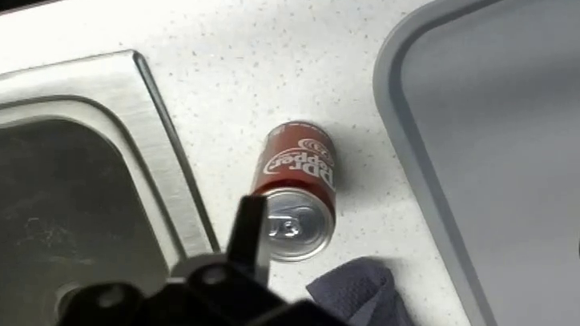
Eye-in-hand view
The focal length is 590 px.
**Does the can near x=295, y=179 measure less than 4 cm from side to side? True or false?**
False

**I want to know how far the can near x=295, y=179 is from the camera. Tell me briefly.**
Around 35.2 cm.

